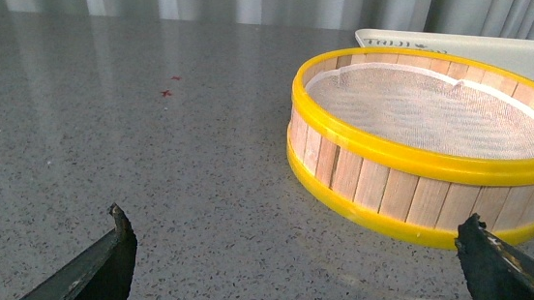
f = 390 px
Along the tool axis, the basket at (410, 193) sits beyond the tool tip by 115 mm.
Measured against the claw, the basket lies right.
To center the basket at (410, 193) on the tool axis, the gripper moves 84 mm to the right and 69 mm down.
